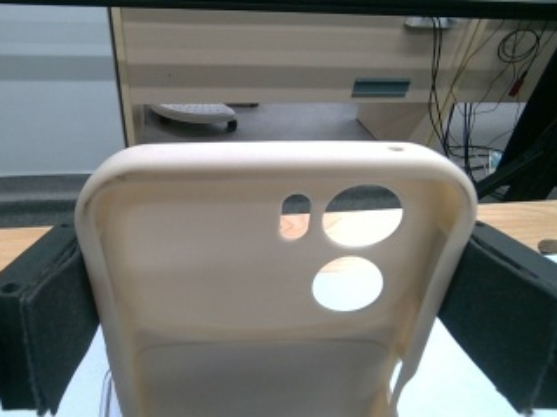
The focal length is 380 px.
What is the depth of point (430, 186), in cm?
7.5
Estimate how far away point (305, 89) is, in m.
1.339
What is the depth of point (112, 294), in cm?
7.9
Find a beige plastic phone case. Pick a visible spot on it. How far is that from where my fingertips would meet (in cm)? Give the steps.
Where the fingertips would meet: at (262, 229), depth ≈ 11.2 cm
Beige plastic phone case: at (230, 343), depth ≈ 8.9 cm
Ahead = object depth − fingertip depth = 8.9 − 11.2 = -2.3 cm
Right of the fingertips ≈ -1.0 cm
Down from the fingertips ≈ 2.6 cm
Straight-line distance = √(ahead² + right² + down²) = √((-2.3)² + (-1.0)² + 2.6²) = 3.6 cm
